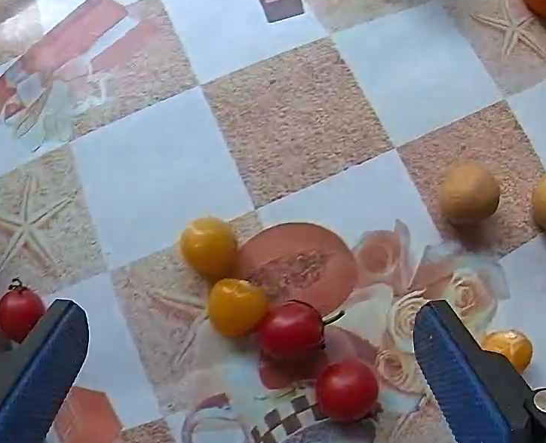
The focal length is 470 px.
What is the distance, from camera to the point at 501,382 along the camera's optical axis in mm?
80

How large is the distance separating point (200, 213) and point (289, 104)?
6.2cm

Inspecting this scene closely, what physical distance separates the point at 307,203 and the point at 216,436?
10.1 centimetres

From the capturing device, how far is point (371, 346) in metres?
0.177

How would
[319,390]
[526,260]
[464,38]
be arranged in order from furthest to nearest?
1. [464,38]
2. [526,260]
3. [319,390]

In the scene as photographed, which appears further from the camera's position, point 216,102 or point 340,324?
point 216,102

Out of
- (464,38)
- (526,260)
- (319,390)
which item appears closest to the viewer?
(319,390)

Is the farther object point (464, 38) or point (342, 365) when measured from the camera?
point (464, 38)

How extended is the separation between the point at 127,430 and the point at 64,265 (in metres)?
0.074

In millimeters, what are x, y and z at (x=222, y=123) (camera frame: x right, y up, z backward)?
(-22, 42, -199)

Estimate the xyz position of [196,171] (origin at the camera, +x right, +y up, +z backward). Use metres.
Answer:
(-0.032, 0.021, -0.194)

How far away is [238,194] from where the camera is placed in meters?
0.191

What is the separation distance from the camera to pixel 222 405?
172mm

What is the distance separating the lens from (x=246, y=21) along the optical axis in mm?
211

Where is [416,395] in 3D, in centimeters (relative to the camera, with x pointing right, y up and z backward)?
(5.8, -7.0, -17.2)

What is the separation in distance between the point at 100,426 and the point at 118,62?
0.166 metres

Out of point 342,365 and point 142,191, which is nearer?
point 342,365

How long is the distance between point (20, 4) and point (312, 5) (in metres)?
0.166

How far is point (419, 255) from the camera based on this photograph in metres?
0.185

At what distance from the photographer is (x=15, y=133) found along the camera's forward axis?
0.652 ft

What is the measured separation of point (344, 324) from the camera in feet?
0.588

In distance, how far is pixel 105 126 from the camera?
7.83 inches

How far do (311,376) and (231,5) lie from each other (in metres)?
0.176
